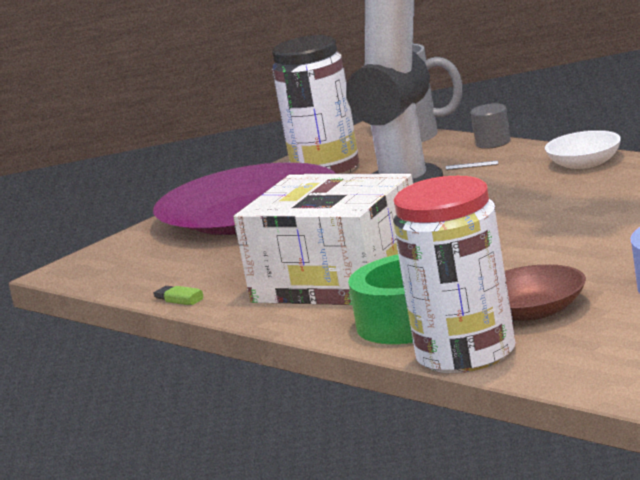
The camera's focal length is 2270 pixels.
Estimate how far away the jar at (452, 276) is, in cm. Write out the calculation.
True span: about 17.0 cm
Opposite edges: (438, 177), (467, 371)
Span in the image = sqrt((467 - 438)^2 + (371 - 177)^2) = 196 px
Distance from the camera = focal length * true span / span in the image = 2270 * 17.0 / 196 = 196.9 cm
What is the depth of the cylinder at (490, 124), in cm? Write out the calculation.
True span: about 5.1 cm
Opposite edges: (487, 104), (494, 147)
Span in the image = sqrt((494 - 487)^2 + (147 - 104)^2) = 44 px
Distance from the camera = focal length * true span / span in the image = 2270 * 5.1 / 44 = 263.1 cm
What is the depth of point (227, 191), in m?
2.530
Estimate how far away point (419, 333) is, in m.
1.960
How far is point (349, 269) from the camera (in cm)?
214.1
